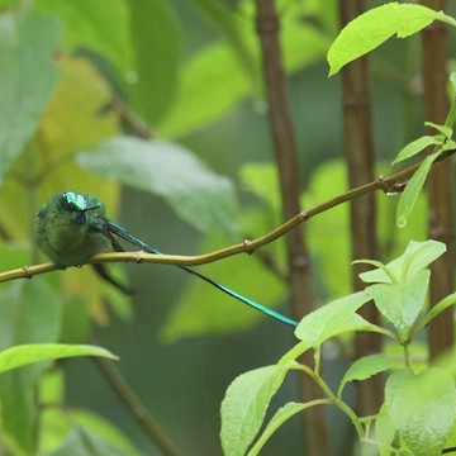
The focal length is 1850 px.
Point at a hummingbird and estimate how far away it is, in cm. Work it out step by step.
Location: (100, 233)
Opposite edges: (37, 213), (295, 322)
Span in pixels = √((295 − 37)² + (322 − 213)²) = 280 px
True span ≈ 12.0 cm
Distance = focal length × true span / span in pixels = 1850 × 12.0 / 280 = 79.3 cm
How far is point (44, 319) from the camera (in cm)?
98.7
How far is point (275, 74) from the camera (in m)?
1.04
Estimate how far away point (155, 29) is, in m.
1.13
